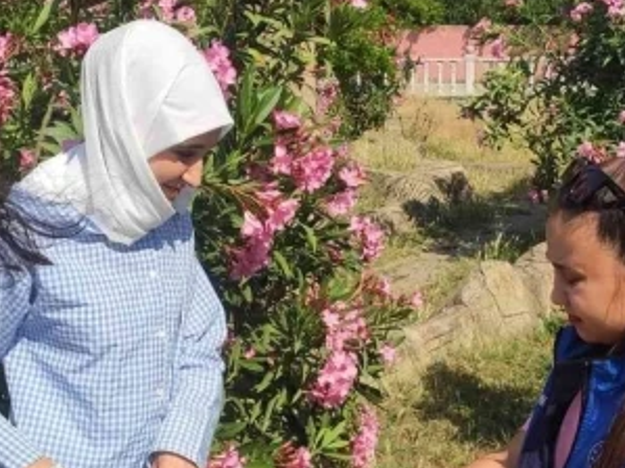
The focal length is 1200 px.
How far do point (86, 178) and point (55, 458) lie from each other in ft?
1.58

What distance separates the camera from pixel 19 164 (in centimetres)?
268

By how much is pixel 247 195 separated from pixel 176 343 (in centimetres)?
49

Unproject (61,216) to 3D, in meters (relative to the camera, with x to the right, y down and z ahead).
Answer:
(-0.42, -0.03, 2.03)

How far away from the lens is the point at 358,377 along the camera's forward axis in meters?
3.18

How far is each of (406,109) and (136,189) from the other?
13.4m

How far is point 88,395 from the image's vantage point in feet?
6.79

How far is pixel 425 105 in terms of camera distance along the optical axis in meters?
15.5

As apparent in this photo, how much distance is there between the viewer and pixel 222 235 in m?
2.77

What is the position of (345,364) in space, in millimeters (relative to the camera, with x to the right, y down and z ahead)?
(81, 320, 2946)

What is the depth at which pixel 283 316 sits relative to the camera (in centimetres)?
292

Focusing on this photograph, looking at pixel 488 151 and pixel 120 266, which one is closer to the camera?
pixel 120 266

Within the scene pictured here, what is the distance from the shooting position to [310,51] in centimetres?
291

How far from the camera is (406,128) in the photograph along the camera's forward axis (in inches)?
558

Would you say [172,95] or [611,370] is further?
[172,95]

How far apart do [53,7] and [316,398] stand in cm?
113

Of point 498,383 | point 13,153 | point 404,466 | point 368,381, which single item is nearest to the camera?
point 13,153

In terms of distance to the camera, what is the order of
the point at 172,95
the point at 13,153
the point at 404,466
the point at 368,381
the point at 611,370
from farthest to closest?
1. the point at 404,466
2. the point at 368,381
3. the point at 13,153
4. the point at 172,95
5. the point at 611,370

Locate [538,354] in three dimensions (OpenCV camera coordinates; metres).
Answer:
(1.12, 0.60, 5.99)

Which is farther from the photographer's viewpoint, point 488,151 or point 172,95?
point 488,151

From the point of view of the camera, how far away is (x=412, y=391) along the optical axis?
5597 millimetres

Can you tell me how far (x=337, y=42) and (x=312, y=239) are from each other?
1.63 ft

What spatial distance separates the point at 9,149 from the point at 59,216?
0.72 m
